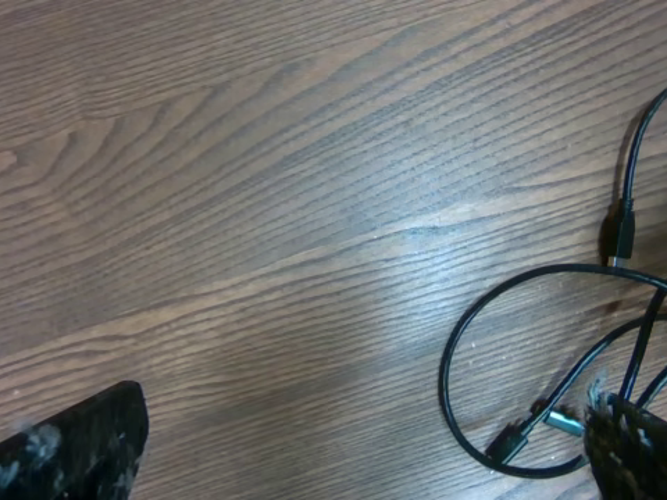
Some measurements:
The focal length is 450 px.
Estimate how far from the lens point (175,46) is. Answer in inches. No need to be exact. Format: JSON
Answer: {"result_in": 12}
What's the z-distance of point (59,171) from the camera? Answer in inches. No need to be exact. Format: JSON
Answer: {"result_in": 12}
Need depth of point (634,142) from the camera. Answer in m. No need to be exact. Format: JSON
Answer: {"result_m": 0.26}
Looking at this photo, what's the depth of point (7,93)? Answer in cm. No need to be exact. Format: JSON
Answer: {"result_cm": 31}
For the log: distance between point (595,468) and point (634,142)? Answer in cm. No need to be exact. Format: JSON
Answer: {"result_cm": 25}
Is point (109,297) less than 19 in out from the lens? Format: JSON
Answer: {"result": true}
